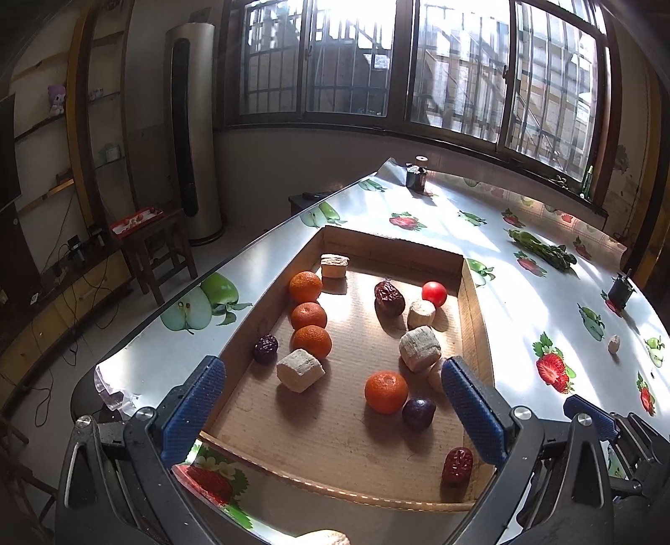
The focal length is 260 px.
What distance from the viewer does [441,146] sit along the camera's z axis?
1120 millimetres

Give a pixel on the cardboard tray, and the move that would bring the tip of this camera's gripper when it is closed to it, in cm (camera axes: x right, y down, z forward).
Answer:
[475, 302], offset (15.3, -1.3, 11.7)

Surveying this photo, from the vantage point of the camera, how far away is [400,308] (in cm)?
25.8

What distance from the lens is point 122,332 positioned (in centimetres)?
105.8

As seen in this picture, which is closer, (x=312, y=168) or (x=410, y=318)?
(x=410, y=318)

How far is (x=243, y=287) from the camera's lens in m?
0.28

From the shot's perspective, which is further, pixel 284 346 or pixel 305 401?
pixel 284 346

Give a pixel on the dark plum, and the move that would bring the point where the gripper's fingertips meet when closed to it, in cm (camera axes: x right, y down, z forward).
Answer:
(419,413), offset (6.3, 6.1, 3.3)

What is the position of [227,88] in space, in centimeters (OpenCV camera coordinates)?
(-81.7, -148.4, 143.2)

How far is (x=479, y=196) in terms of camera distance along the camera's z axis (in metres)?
0.64

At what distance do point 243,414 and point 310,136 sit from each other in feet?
5.20

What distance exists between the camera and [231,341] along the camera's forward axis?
0.19 metres

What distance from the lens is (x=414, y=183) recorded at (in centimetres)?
65.5

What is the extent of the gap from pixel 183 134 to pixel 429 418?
6.178 ft

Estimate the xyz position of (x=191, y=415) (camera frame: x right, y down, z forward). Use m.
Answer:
(-0.050, 0.047, 0.072)

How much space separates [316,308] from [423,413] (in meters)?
0.13

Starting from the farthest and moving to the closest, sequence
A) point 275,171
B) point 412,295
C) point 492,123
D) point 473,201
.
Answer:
point 275,171, point 492,123, point 473,201, point 412,295

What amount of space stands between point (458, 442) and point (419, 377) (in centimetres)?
7.0

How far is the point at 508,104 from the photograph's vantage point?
0.89 m
